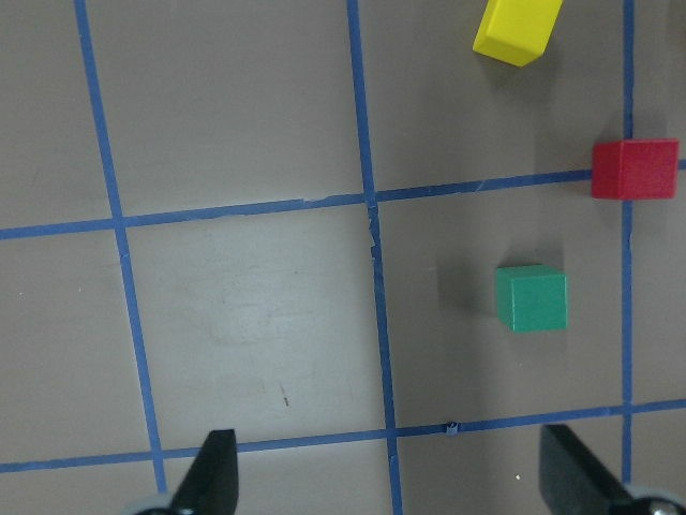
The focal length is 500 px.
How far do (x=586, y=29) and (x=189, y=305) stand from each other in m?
0.447

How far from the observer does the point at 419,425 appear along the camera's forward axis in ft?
1.649

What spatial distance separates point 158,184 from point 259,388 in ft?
0.727

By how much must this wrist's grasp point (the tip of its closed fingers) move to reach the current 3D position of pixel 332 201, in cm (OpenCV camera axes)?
(-2.6, -11.1, 30.5)

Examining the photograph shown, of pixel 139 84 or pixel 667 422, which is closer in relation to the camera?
pixel 139 84

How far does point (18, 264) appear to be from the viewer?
1.559ft

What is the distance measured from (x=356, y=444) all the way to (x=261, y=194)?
269 mm

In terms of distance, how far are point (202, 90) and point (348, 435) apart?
0.361 metres

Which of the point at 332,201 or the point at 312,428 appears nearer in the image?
the point at 332,201

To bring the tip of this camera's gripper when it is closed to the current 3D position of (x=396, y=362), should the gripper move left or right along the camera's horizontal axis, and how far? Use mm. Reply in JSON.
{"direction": "right", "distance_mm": 36}

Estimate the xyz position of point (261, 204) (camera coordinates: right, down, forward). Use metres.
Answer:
(-0.082, -0.049, 0.466)

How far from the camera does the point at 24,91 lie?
1.473 feet

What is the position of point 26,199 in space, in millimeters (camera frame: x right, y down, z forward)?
(-302, -54, 465)

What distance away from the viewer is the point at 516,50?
40.5cm

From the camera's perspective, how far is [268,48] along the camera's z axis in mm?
444

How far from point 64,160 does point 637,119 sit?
0.530 meters

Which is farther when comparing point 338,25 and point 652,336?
point 652,336

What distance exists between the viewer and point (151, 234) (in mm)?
471

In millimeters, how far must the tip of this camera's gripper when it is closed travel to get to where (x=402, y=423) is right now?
361

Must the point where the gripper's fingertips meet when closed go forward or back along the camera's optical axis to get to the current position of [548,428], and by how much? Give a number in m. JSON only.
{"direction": "back", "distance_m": 0.020}

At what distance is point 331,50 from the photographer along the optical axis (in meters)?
0.444

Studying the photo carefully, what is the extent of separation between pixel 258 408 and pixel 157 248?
187 millimetres

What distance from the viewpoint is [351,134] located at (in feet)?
1.496

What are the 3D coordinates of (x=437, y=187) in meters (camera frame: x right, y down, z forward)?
(0.084, -0.065, 0.464)

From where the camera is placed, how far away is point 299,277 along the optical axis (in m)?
0.478
